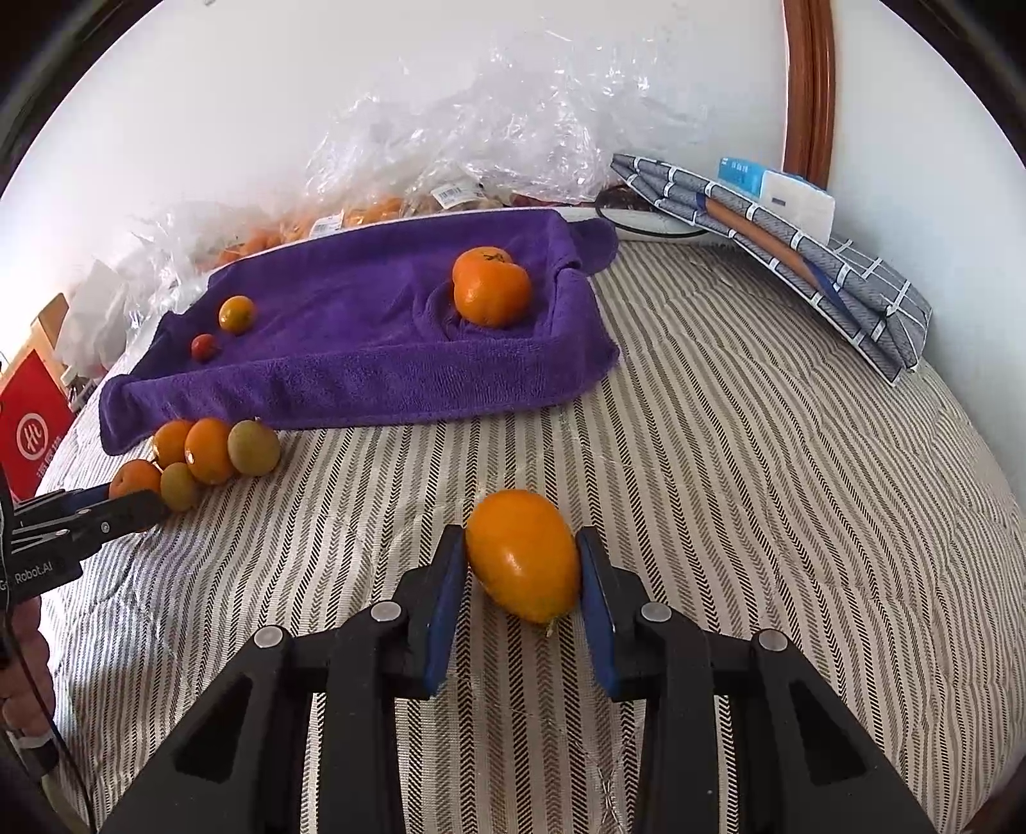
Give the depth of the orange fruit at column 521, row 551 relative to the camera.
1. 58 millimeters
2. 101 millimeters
2. 101 millimeters
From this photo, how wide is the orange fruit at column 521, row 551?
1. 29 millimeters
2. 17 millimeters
1. 29 millimeters
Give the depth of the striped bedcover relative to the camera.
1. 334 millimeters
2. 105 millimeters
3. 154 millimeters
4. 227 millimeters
3. 154 millimeters
